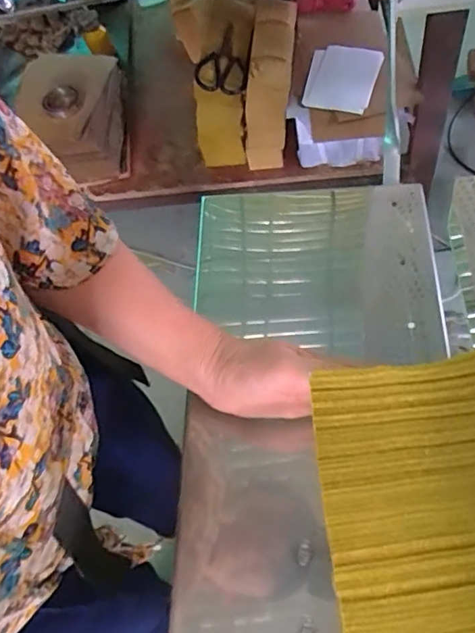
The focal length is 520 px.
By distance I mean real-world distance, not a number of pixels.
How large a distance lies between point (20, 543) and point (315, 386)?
186 mm

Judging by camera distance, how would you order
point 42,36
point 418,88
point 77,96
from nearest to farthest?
point 418,88
point 77,96
point 42,36

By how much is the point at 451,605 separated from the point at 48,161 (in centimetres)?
36.8

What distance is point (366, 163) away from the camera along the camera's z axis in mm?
1043

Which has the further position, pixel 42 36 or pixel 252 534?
pixel 42 36

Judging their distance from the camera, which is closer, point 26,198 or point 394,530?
point 394,530

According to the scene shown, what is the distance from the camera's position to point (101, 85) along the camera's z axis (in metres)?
1.15

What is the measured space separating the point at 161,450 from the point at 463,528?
19.79 inches

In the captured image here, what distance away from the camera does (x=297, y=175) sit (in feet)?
3.59

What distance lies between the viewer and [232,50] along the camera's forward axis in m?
0.98

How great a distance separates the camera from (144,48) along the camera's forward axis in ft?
4.56

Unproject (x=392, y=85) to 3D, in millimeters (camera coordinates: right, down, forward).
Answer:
(187, -279, 589)

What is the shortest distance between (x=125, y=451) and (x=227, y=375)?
348 mm

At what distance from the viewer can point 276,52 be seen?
938mm

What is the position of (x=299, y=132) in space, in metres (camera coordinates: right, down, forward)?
(0.127, -0.368, 1.004)

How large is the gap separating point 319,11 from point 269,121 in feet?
0.88

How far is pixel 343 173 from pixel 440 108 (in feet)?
0.76

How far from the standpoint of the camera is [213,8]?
1.01 metres

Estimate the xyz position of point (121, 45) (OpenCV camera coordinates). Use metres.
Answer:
(-0.307, -0.743, 1.429)

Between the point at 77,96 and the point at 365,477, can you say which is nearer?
the point at 365,477

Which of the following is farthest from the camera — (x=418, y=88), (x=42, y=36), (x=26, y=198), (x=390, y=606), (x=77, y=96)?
(x=42, y=36)

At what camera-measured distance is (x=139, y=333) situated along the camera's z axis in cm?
39.8

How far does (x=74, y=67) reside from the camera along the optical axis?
3.755 feet
